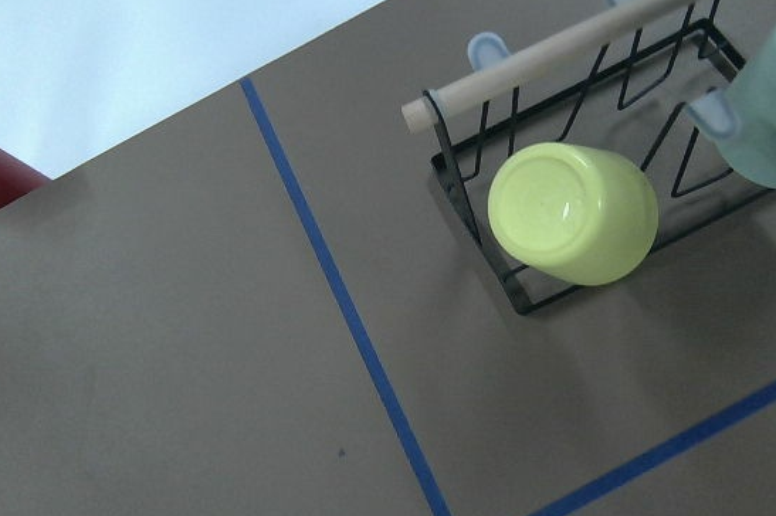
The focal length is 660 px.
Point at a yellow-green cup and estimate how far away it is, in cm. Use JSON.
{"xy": [572, 214], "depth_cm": 30.1}
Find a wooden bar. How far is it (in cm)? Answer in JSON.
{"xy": [629, 13], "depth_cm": 30.6}
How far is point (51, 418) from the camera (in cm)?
48.4
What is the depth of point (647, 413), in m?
0.416
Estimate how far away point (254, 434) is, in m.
0.455
